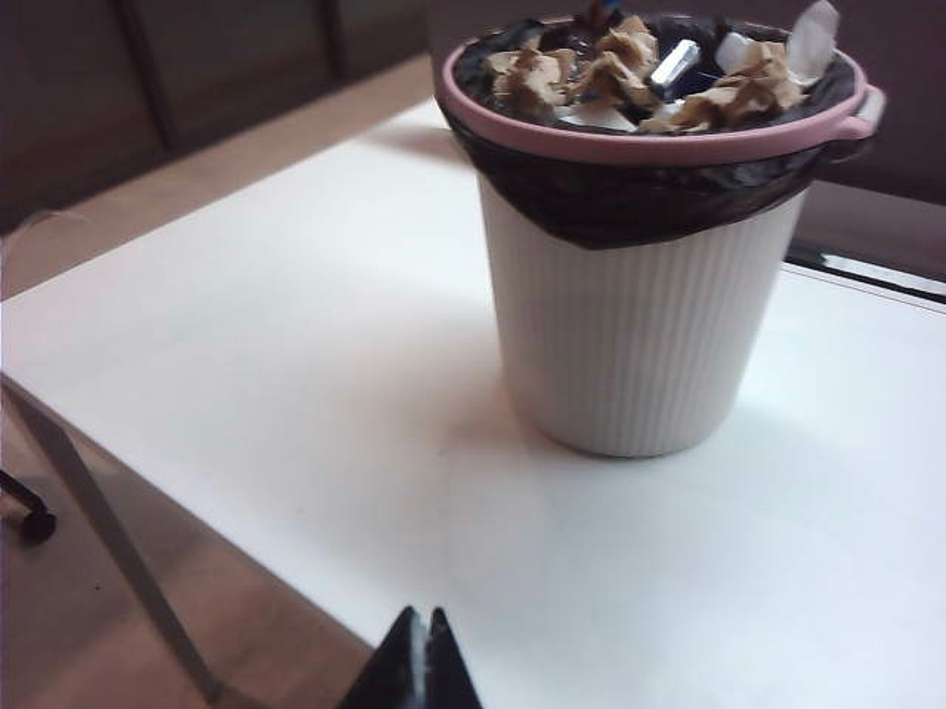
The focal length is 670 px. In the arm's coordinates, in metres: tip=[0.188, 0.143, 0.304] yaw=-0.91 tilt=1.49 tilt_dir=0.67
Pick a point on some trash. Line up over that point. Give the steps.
Trash: pixel (657, 77)
Going straight down, the gripper lands: below the image
Error right in the image ≈ 0.103 m
Error up in the image ≈ 0.367 m
Image right, in the arm's axes = (cos(yaw), sin(yaw)) = (cos(-0.91), sin(-0.91)) = (0.614, -0.790)
Image up, in the arm's axes = (-sin(yaw), cos(yaw)) = (0.790, 0.614)
Move = error right × image right + error up × image up = 0.103 × (0.614, -0.790) + 0.367 × (0.790, 0.614) = (0.353, 0.144) m
New position = tip + move = (0.188, 0.143) + (0.353, 0.144) = (0.541, 0.287) m
Length of the move = √(0.353² + 0.144²) = 0.381 m
Already lined up (within 0.02 m)? 0.381 ≥ 0.02, so no
